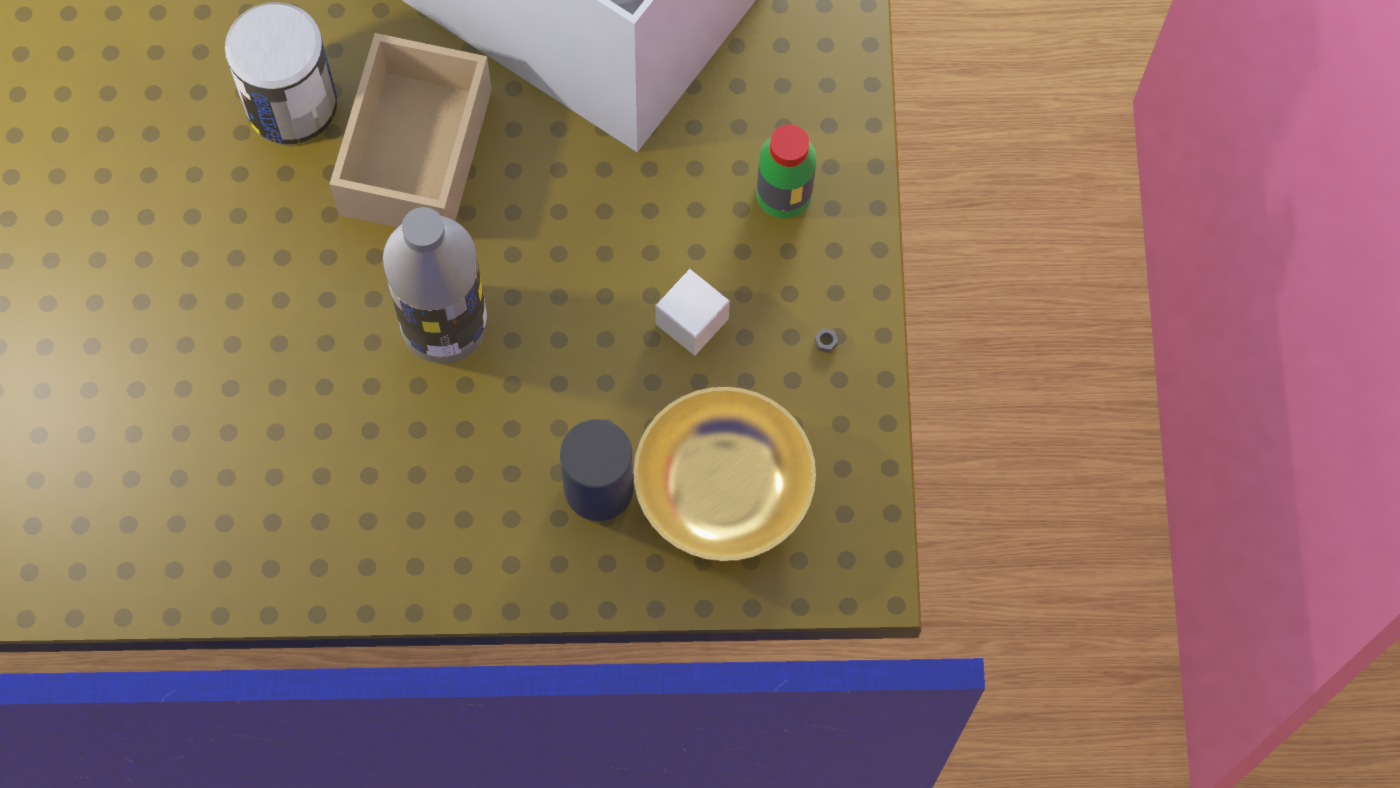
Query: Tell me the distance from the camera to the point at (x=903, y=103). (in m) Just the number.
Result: 2.87
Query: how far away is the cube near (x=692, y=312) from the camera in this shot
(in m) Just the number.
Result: 1.97
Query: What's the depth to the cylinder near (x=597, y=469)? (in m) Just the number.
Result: 1.88
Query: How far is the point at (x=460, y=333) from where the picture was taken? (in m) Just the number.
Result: 1.95
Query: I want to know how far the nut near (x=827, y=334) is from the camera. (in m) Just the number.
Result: 2.00
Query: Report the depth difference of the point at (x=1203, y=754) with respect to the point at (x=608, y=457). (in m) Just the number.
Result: 0.67
